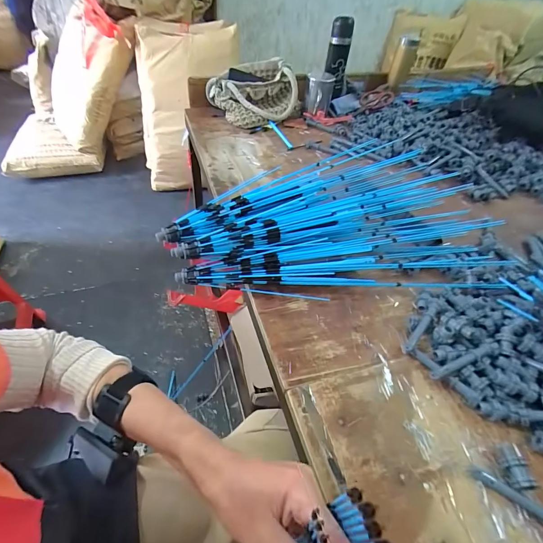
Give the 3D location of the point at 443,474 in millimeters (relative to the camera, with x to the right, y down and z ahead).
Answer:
(176, 208, 360)

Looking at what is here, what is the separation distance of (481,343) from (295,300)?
244 mm

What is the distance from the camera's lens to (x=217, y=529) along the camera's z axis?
14.86 inches

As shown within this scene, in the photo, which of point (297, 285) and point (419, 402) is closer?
point (419, 402)

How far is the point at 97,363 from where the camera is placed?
33.4cm

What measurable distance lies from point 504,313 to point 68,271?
173.0 cm

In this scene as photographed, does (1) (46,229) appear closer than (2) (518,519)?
No

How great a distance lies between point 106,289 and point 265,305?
4.278 ft

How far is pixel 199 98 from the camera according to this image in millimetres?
1025

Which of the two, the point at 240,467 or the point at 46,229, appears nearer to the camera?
the point at 240,467

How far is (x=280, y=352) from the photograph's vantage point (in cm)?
43.1

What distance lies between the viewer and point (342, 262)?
51.4cm

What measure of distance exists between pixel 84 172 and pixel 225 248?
7.881 feet

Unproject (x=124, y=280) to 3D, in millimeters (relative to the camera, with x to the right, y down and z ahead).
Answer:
(-731, 43, 1530)

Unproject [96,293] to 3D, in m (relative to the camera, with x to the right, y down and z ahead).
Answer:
(-0.850, 0.103, 1.486)

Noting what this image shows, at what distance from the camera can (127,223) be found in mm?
1834

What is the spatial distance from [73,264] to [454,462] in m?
1.714

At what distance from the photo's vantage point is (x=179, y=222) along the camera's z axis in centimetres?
47.8

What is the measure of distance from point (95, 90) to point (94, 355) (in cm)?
236.7

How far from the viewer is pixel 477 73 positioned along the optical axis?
1.304m

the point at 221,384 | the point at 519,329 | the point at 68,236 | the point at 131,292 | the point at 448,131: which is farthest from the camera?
the point at 68,236

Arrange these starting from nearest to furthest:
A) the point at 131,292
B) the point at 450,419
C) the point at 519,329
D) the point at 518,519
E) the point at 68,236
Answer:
the point at 518,519, the point at 450,419, the point at 519,329, the point at 131,292, the point at 68,236

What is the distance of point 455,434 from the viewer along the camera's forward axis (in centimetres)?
39.0
